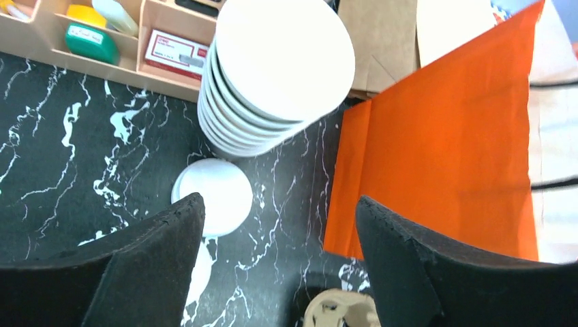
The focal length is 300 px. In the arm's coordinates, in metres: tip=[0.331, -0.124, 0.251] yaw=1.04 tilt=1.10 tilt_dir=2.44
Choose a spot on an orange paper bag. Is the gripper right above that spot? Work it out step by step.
Orange paper bag: at (432, 156)
Where the gripper would land: (225, 213)
Error right in the image: about 0.158 m
Error up in the image: about 0.047 m
Image right, in the arm's axes = (cos(yaw), sin(yaw)) = (cos(1.04), sin(1.04)) = (0.506, 0.862)
Image up, in the arm's axes = (-sin(yaw), cos(yaw)) = (-0.862, 0.506)
Move = error right * image right + error up * image up = 0.158 * (0.506, 0.862) + 0.047 * (-0.862, 0.506) = (0.039, 0.160) m
Goal = tip + move = (0.331, -0.124) + (0.039, 0.160) = (0.370, 0.036) m
Length of the move = sqrt(0.039^2 + 0.160^2) = 0.165 m
Lined up (within 0.02 m)? 0.165 >= 0.02, so no
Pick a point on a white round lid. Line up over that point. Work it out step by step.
White round lid: at (283, 44)
Where the gripper would land: (225, 213)
Error right in the image: about 0.004 m
Error up in the image: about 0.093 m
Image right, in the arm's axes = (cos(yaw), sin(yaw)) = (cos(1.04), sin(1.04)) = (0.506, 0.862)
Image up, in the arm's axes = (-sin(yaw), cos(yaw)) = (-0.862, 0.506)
Move = error right * image right + error up * image up = 0.004 * (0.506, 0.862) + 0.093 * (-0.862, 0.506) = (-0.078, 0.051) m
Goal = tip + move = (0.331, -0.124) + (-0.078, 0.051) = (0.253, -0.073) m
Length of the move = sqrt((-0.078)^2 + 0.051^2) = 0.093 m
Lined up before the move (within 0.02 m)? 0.093 >= 0.02, so no
